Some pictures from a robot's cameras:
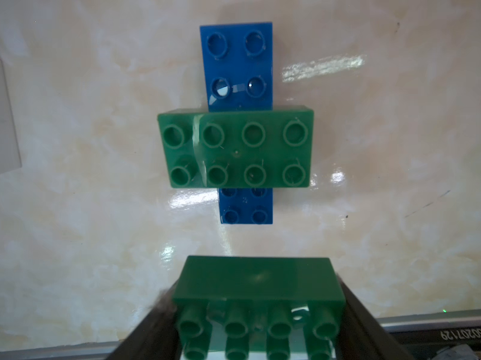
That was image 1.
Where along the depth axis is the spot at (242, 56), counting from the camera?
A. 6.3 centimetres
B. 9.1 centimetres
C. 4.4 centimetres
B.
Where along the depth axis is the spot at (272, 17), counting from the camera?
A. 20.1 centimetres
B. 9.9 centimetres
B.
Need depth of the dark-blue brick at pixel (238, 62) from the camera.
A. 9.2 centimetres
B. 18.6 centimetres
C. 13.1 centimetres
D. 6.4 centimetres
A.
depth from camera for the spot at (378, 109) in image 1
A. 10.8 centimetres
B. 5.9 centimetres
A.
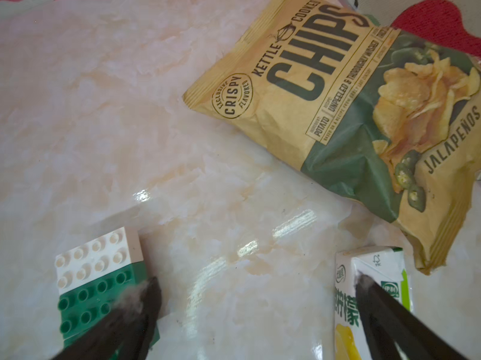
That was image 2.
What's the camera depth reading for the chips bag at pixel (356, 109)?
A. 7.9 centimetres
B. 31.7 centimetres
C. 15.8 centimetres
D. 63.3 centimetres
C.
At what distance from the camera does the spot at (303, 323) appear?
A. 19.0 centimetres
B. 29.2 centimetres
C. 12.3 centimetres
A.
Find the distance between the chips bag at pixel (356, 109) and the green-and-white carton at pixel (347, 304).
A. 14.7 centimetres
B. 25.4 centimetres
A.
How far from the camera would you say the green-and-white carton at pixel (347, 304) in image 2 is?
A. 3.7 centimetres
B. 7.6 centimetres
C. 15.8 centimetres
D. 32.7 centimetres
C.
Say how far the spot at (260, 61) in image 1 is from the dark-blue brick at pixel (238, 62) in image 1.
1.1 centimetres.
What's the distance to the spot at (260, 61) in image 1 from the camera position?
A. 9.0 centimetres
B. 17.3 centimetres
A.
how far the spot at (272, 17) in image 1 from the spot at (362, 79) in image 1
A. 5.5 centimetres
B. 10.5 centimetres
A.
